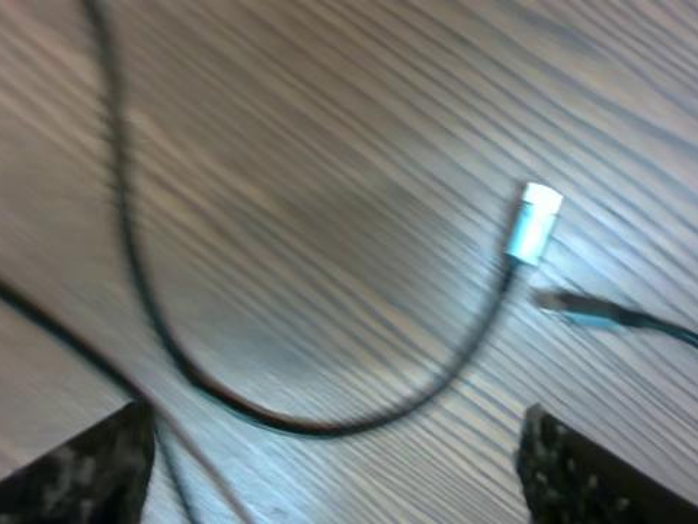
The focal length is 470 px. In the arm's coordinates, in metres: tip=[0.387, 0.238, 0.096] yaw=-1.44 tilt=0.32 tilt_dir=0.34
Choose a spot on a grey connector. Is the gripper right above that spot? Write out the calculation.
Grey connector: pixel (541, 201)
Spot straight below the gripper: (357, 311)
Offset right in the picture: about 0.071 m
Offset up in the picture: about 0.046 m
Picture right, in the arm's axes = (cos(yaw), sin(yaw)) = (cos(-1.44), sin(-1.44)) = (0.130, -0.991)
Picture up, in the arm's axes = (-sin(yaw), cos(yaw)) = (0.991, 0.130)
Move = offset right * picture right + offset up * picture up = 0.071 * (0.130, -0.991) + 0.046 * (0.991, 0.130) = (0.055, -0.064) m
New position = tip + move = (0.387, 0.238) + (0.055, -0.064) = (0.442, 0.174) m
Distance to move = sqrt(0.055^2 + (-0.064)^2) = 0.084 m
Lined up (within 0.02 m)? 0.084 >= 0.02, so no
